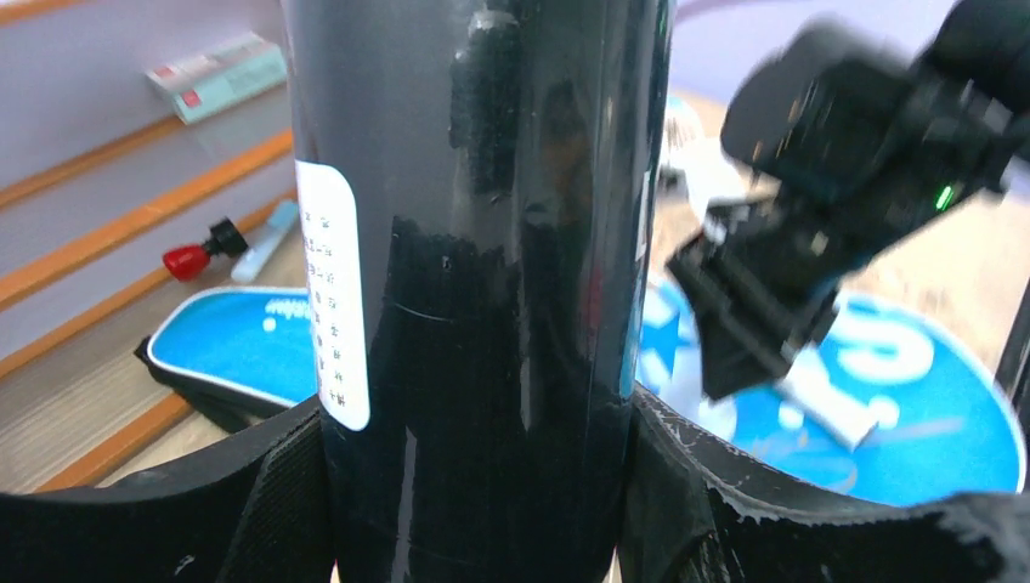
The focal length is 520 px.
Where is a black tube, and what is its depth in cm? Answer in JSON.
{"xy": [477, 109], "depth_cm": 6.5}
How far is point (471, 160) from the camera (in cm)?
6.7
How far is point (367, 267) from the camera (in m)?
0.075
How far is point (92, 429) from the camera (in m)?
0.452
